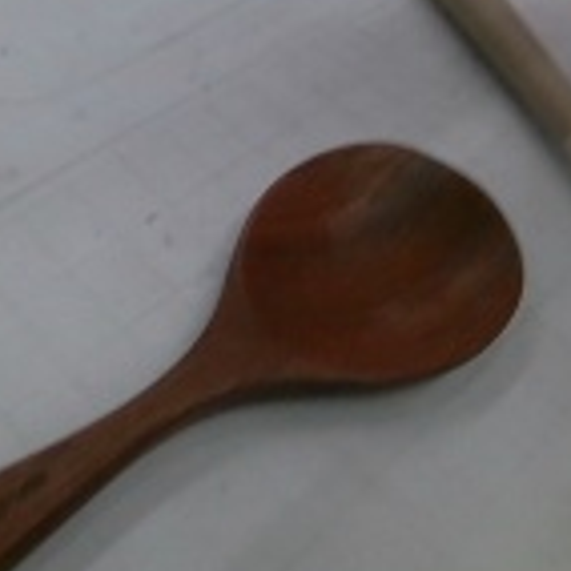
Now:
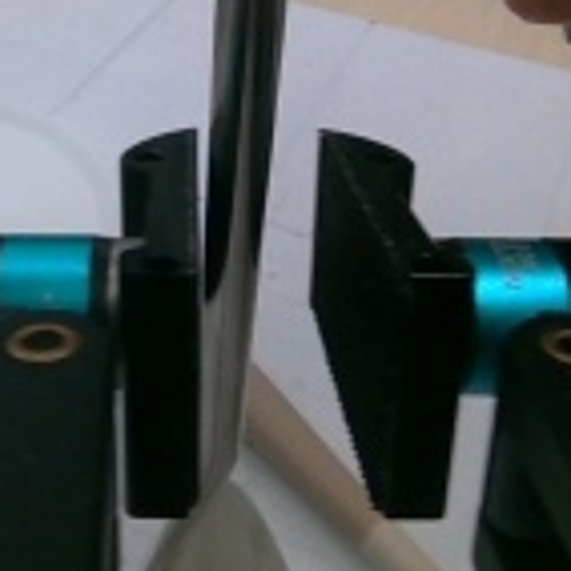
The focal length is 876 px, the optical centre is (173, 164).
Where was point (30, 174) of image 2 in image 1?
out of view
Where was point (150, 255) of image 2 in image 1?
on the gripper
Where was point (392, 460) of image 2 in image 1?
on the gripper
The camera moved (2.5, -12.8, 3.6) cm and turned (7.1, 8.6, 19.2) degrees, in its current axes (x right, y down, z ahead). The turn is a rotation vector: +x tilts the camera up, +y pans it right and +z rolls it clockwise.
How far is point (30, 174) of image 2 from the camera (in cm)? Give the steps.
In image 1: out of view, so can't triangulate
Estimated depth ≈ 41.4 cm
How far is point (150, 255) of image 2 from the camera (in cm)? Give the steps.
In image 1: it moves with the camera, so can't triangulate
Estimated depth ≈ 8.1 cm
